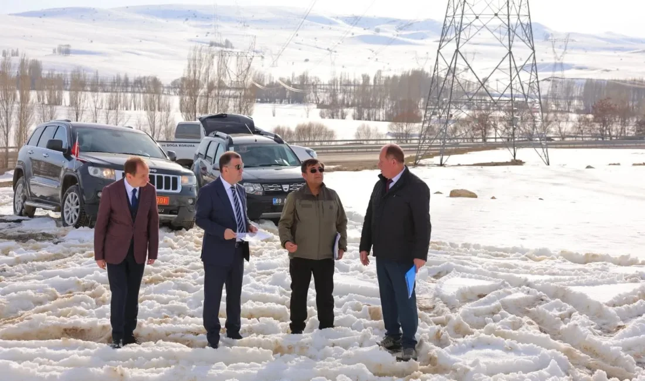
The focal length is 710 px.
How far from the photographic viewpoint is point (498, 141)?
223ft

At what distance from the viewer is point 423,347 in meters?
6.54

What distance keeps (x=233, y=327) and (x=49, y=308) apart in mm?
2289

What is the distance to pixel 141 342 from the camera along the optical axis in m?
6.66

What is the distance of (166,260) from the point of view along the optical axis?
1024cm

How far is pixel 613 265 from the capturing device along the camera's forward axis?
33.5ft

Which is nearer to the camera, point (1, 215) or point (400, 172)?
point (400, 172)

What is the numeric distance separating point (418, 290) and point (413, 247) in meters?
2.66

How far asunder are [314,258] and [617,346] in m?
2.96

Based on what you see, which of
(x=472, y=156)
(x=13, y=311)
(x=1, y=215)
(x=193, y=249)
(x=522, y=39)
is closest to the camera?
(x=13, y=311)

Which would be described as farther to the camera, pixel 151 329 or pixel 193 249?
pixel 193 249

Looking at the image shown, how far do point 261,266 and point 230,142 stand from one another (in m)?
6.31

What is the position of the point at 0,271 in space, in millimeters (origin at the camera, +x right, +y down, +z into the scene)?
(-4217, 1065, 9352)

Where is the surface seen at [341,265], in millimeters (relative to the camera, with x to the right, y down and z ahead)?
(266, 1051, 9953)

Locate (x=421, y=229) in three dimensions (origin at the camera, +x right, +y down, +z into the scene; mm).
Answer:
(855, 337, 6172)

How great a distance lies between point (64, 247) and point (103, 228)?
492 centimetres

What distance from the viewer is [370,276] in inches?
371

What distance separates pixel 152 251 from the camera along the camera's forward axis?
657cm

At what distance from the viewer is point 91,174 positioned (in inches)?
465

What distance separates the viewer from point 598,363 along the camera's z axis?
6367 millimetres

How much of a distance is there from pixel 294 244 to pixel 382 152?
1221 millimetres

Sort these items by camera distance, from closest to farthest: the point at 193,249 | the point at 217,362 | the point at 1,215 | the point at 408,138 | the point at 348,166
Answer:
1. the point at 217,362
2. the point at 193,249
3. the point at 1,215
4. the point at 348,166
5. the point at 408,138

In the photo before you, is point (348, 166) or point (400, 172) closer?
point (400, 172)
